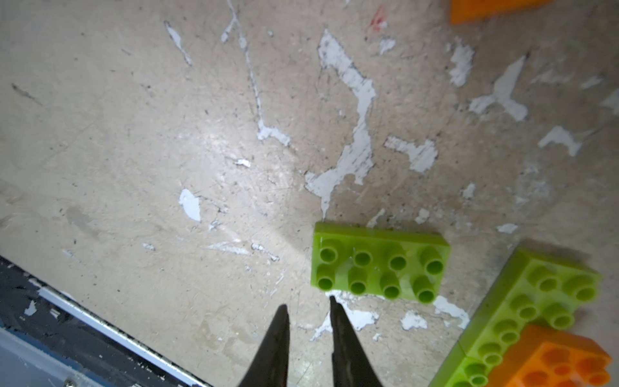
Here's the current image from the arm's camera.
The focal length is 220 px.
Do we move right or left to line up with the orange brick at (x=553, y=358)?
Right
Does the hand's line of travel pass the lime green studded plastic brick at (x=390, y=263) at a distance of 2 inches or less?
Yes
How far back from the lens is the orange brick at (x=553, y=358)? No need to be exact.
4 inches
If the gripper moves 1.3 inches in the direction it points, is it still short of the lime green studded plastic brick at (x=390, y=263), or not?
No
